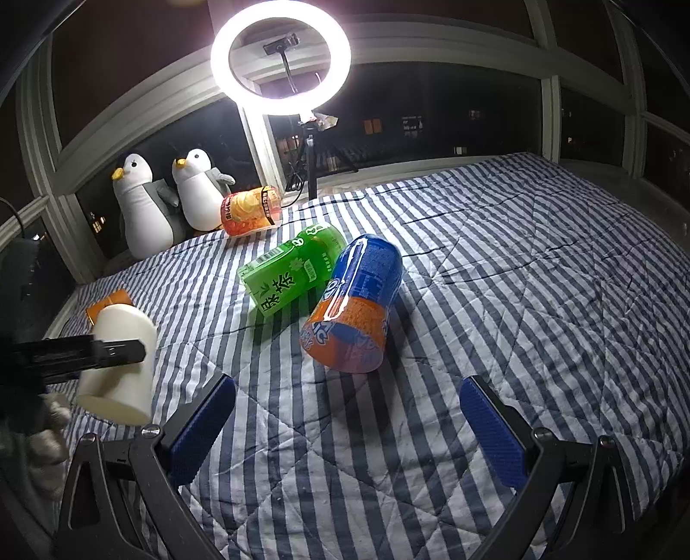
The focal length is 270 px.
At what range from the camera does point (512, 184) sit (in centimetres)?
42.5

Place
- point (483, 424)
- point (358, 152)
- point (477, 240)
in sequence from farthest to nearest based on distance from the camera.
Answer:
1. point (358, 152)
2. point (477, 240)
3. point (483, 424)

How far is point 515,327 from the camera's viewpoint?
0.215 metres

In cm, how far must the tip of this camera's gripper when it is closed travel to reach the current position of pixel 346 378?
9.2

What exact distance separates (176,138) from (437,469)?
0.808 metres

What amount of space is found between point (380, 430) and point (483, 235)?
29.4 cm

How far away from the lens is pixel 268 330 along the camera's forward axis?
0.908ft

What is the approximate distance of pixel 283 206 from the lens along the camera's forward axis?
55.2 cm

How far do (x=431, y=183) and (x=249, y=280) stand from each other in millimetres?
419

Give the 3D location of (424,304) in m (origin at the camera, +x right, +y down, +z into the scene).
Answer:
(0.079, 0.006, 0.261)

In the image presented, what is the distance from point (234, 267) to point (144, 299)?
0.205 m

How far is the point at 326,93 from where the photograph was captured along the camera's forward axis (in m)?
0.383

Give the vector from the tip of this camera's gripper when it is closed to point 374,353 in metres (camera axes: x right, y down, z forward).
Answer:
(0.019, 0.003, 0.062)

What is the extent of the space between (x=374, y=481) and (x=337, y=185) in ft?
1.919

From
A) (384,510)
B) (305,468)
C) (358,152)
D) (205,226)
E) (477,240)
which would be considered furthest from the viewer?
(358,152)

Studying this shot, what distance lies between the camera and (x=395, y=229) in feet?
1.266

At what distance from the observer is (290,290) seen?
0.907 ft

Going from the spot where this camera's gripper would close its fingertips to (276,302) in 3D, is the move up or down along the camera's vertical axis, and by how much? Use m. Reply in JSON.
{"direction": "up", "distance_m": 0.032}

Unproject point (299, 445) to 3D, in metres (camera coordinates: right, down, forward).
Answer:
(-0.035, 0.110, 0.176)

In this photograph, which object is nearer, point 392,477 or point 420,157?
point 392,477

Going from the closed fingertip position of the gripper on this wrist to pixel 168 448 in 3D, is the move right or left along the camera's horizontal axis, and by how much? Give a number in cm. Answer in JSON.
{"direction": "left", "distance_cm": 5.7}

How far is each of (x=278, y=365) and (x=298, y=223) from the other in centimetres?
30.4

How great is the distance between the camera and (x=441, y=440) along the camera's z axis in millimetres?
158

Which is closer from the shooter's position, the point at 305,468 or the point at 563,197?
the point at 305,468

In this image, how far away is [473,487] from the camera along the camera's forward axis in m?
0.127

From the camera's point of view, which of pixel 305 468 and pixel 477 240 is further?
pixel 477 240

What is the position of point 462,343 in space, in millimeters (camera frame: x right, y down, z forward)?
(102, 39, 217)
